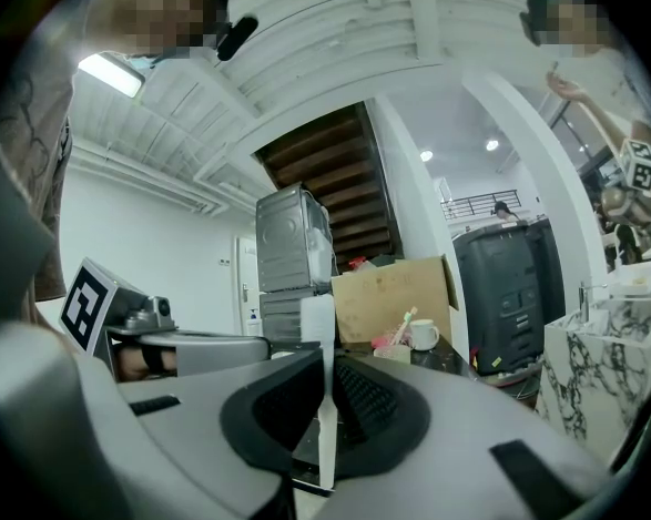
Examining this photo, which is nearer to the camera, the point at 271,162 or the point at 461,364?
the point at 461,364

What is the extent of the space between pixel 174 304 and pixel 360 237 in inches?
107.16

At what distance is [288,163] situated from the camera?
183.9cm

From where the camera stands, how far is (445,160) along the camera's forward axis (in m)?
3.095

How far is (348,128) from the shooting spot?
144.3 centimetres

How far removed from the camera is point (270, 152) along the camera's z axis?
1.715 metres

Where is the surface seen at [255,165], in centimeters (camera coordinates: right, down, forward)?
(-81.2, -110.1, 173.3)

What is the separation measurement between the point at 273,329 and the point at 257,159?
1802 mm

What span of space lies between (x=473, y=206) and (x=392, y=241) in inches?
146.16

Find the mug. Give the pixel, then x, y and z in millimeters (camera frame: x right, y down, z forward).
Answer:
(424,335), at (319, 242, 462)

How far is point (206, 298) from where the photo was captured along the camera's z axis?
210.7 centimetres

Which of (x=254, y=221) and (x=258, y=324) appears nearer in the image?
(x=258, y=324)

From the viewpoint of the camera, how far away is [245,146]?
144.1 centimetres

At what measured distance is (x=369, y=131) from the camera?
1498 mm

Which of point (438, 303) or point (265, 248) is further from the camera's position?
point (265, 248)

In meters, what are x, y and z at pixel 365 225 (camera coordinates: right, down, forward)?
(0.555, -0.483, 2.273)

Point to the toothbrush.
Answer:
(406, 322)

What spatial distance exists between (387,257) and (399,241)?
1.188m

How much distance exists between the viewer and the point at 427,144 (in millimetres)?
2748
